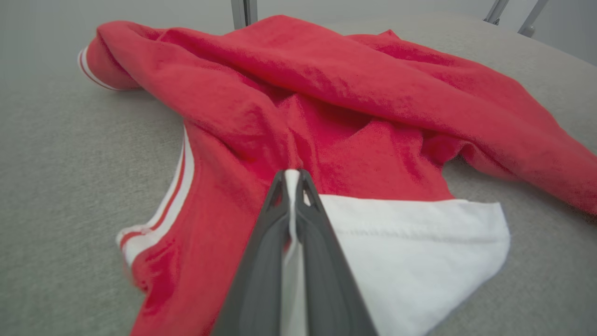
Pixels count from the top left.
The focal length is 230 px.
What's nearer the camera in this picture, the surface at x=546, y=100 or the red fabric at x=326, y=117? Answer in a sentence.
That's the red fabric at x=326, y=117.
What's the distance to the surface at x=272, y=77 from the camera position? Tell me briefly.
About 6.1 in.
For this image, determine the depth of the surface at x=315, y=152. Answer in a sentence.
That's 5.0 in.
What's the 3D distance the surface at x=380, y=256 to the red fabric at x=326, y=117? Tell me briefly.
About 3.6 in apart.
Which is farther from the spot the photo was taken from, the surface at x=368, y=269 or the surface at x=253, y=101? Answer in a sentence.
That would be the surface at x=253, y=101.
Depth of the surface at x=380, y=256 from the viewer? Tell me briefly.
Maybe 3.9 in.
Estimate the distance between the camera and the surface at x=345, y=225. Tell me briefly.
About 4.1 in from the camera.
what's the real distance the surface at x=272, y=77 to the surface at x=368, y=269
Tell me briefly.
Just about 5.0 in.
